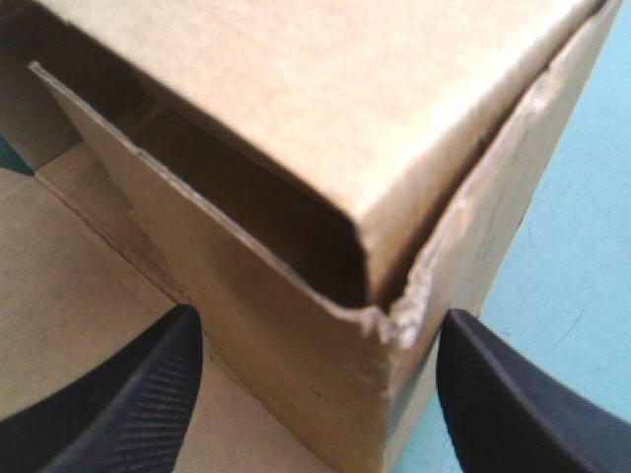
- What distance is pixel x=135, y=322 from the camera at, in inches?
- 10.4 inches.
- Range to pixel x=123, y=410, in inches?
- 3.0 inches.
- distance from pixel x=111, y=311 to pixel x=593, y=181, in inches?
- 11.5 inches.
